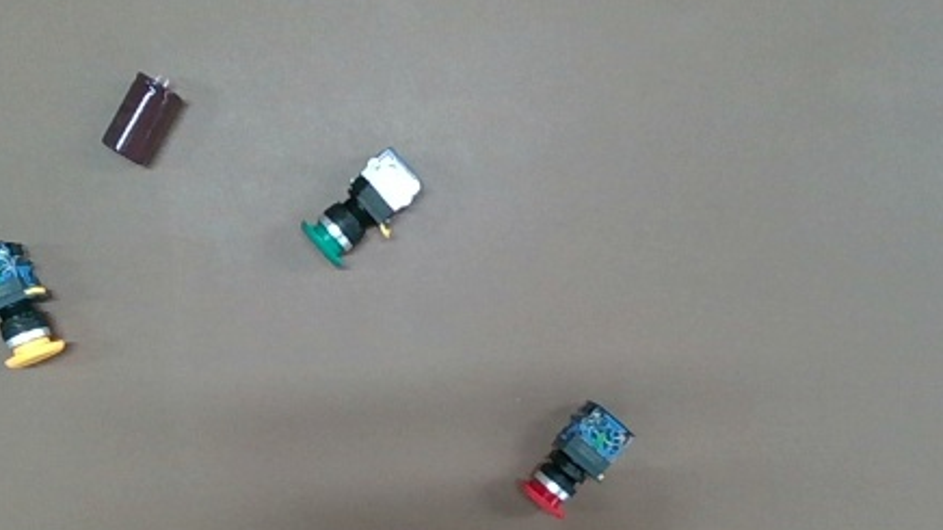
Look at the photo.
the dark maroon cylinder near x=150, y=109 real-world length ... 5.1 cm
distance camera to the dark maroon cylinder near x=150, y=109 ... 52.4 cm
